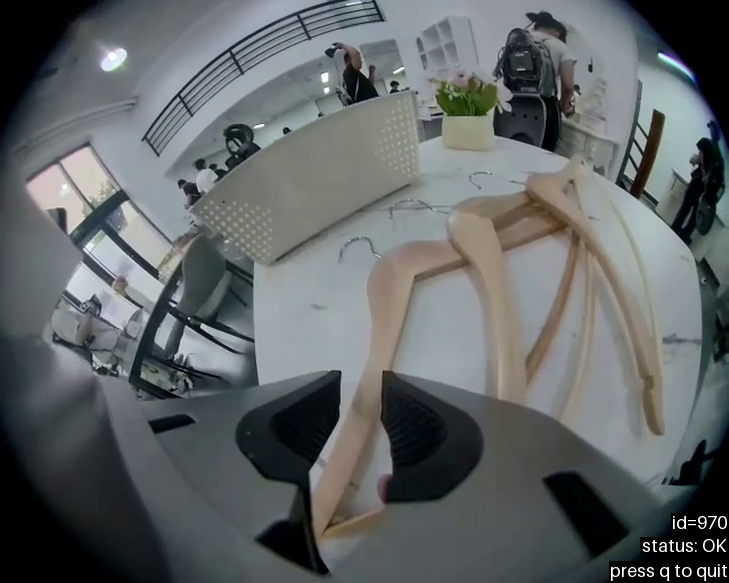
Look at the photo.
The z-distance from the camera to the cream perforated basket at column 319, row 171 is 0.194 m.
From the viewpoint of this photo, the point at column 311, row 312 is 0.184 m away.
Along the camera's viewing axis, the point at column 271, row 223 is 0.220 m out.
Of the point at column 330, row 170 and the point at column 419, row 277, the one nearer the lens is the point at column 419, row 277.
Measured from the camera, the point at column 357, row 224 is 0.248 m away.
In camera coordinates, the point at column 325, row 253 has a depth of 0.235 m.
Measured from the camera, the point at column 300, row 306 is 0.195 m away.
